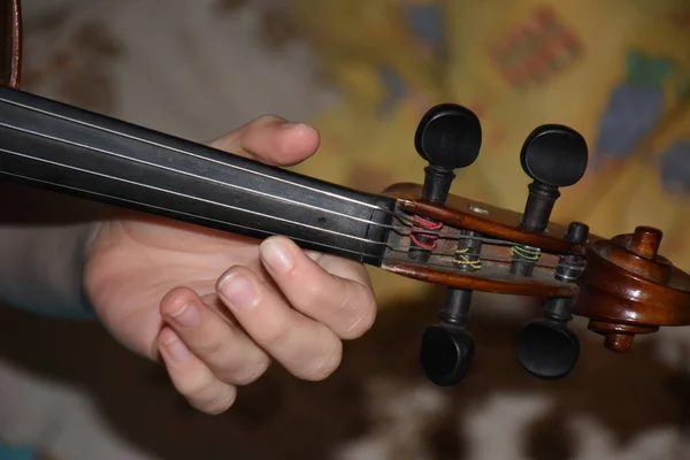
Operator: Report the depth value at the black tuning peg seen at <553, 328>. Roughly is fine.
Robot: 42 cm
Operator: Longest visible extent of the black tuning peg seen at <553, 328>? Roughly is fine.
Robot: 5 cm
